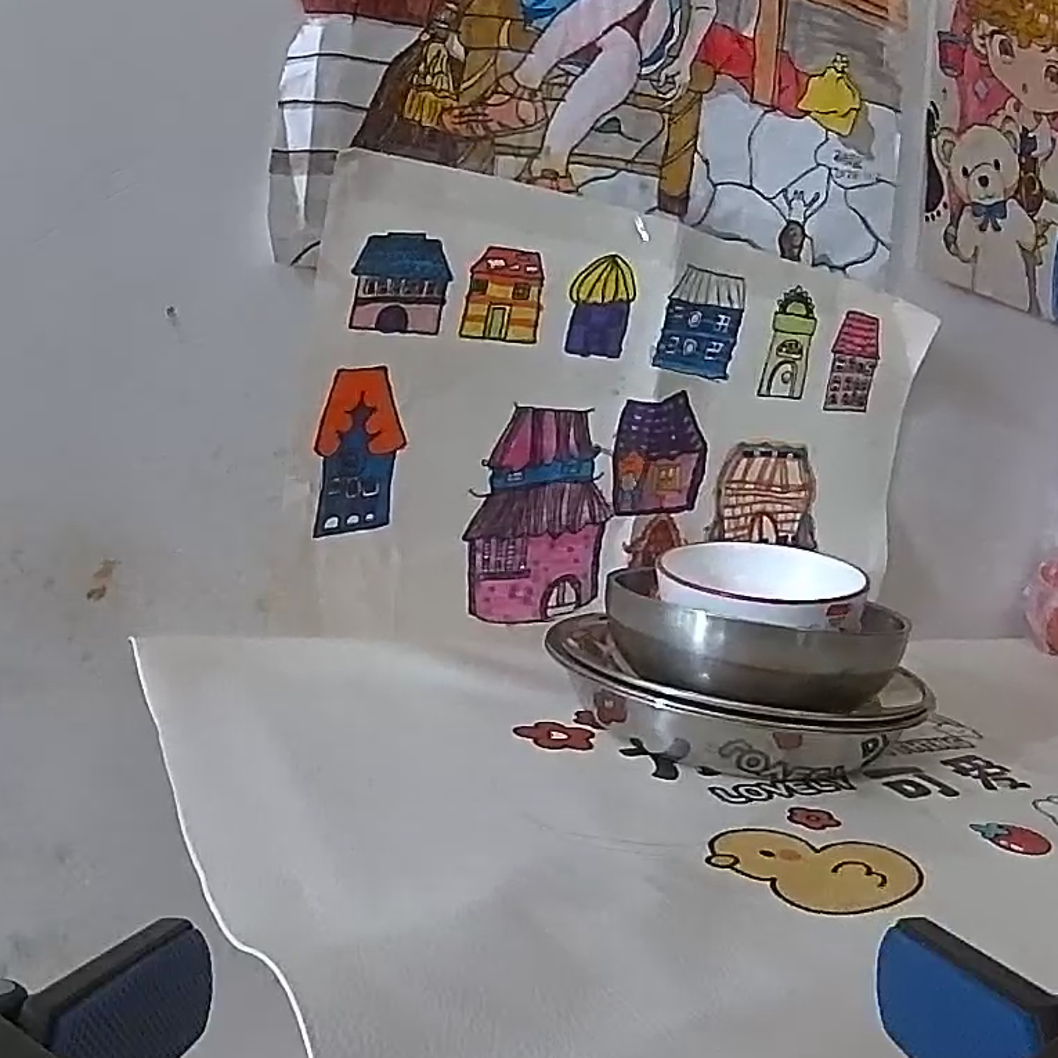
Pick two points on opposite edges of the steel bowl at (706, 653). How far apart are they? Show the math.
True size ≈ 11.6 cm
Edge pixels: (611, 623), (900, 668)
Apparent size = √((900 − 611)² + (668 − 623)²) = 292 px
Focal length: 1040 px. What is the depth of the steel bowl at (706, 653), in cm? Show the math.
Distance from the camera = focal length × true size / apparent size = 1040 × 11.6 / 292 = 41.3 cm
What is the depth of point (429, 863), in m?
0.287
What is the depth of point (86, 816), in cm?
45.9
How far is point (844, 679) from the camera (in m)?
0.382
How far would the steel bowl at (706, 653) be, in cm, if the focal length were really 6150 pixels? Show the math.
Distance from the camera = focal length × true size / apparent size = 6150 × 11.6 / 292 = 244.3 cm
